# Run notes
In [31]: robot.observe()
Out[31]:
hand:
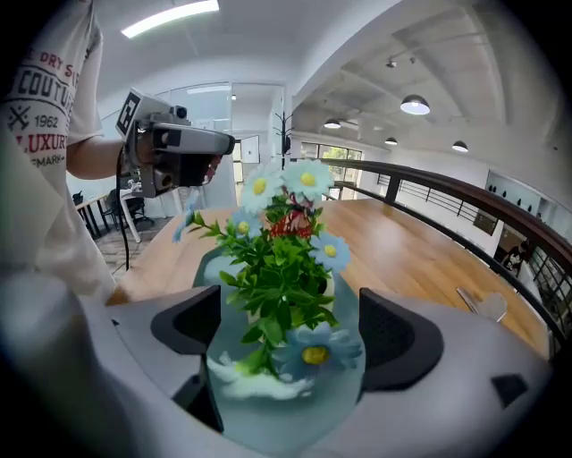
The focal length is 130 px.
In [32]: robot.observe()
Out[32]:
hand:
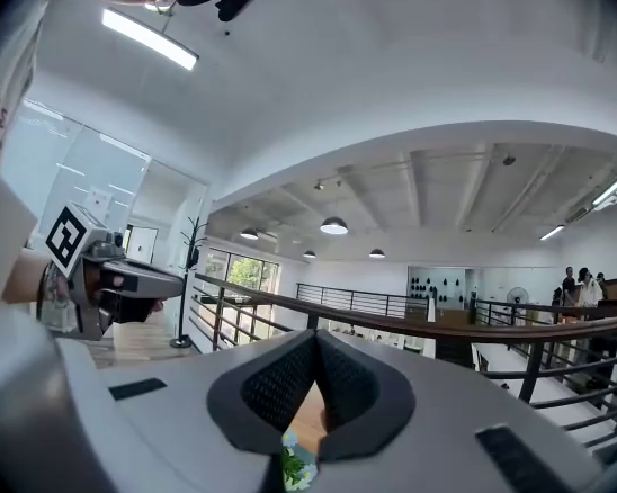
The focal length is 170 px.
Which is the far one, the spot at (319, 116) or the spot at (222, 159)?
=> the spot at (222, 159)
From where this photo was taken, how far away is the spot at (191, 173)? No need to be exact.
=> 219 centimetres
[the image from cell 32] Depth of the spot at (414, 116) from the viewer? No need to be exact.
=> 87 centimetres
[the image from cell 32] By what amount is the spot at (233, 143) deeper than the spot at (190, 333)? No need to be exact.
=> 63 centimetres
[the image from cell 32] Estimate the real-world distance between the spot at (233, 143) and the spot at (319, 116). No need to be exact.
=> 193 centimetres
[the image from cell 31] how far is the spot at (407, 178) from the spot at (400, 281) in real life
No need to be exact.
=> 69 centimetres
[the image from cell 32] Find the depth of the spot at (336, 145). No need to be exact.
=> 123 centimetres
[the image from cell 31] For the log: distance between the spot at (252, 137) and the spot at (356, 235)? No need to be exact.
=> 499 centimetres
